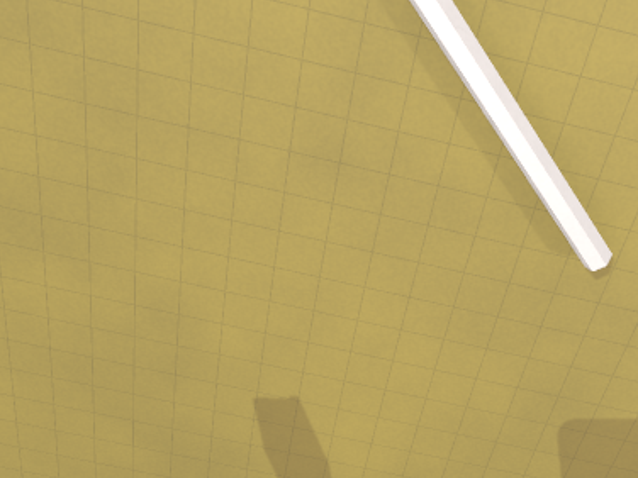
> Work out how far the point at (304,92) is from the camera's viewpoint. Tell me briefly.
The depth is 152 mm.
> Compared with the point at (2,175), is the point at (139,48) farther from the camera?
No.
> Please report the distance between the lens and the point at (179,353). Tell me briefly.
Maybe 198 mm.
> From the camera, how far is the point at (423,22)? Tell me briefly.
Close to 140 mm.
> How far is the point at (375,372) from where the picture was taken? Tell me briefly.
Estimated at 190 mm.
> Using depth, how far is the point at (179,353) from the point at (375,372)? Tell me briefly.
Around 44 mm.
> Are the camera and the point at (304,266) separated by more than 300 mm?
No.
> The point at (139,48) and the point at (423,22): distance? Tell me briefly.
That's roughly 50 mm.
